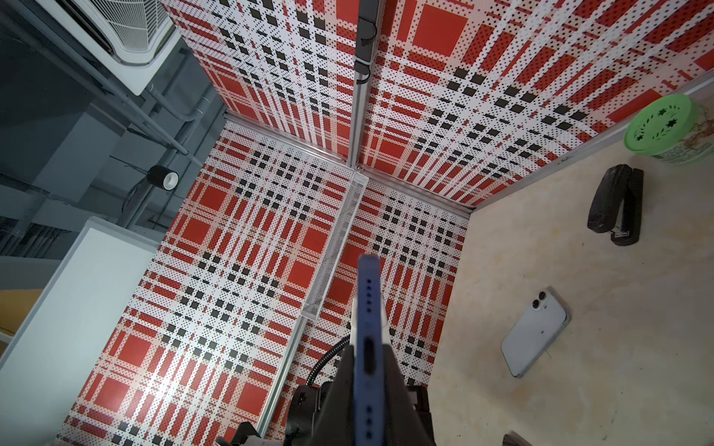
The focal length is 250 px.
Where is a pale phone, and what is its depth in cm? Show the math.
Location: (544, 319)
Opposite edges: (507, 364), (559, 300)
Apparent size = √((559 - 507)² + (364 - 300)²) = 82 px
Real size ≈ 14.7 cm
Depth = focal length · real size / apparent size = 250 · 14.7 / 82 = 44.8 cm
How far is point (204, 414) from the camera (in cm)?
71.9
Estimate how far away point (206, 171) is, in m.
0.870
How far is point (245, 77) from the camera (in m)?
0.690
